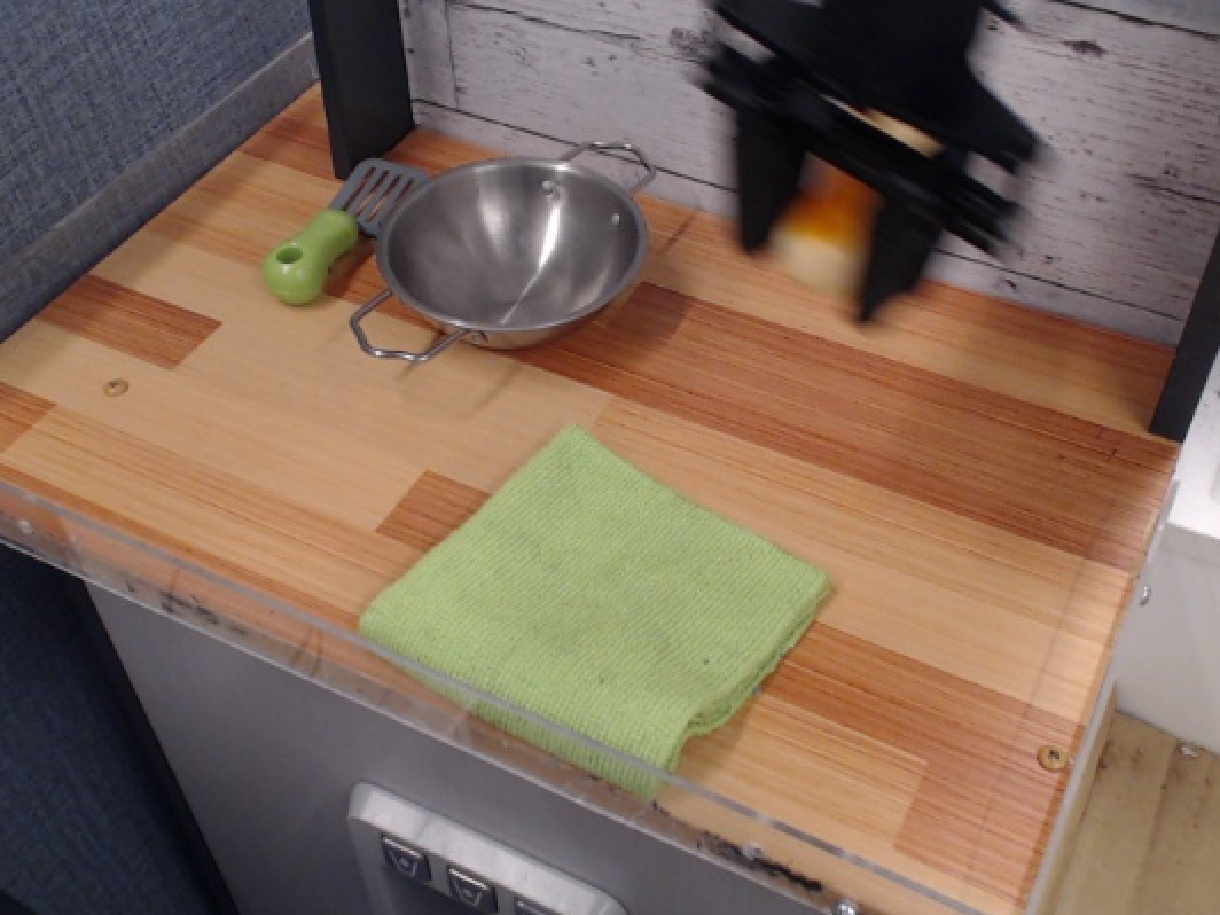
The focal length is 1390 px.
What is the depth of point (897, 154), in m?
0.36
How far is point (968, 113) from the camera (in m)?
0.34
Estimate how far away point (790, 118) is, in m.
0.38
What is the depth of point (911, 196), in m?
0.35
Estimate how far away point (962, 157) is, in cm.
34.9
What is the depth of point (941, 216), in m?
0.35
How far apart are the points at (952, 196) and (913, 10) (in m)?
0.05
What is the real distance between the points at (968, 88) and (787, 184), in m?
0.06
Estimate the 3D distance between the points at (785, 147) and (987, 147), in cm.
6.7
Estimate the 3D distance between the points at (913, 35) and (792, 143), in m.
0.06
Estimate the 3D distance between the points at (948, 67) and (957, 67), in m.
0.005
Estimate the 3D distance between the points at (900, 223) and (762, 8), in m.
0.07
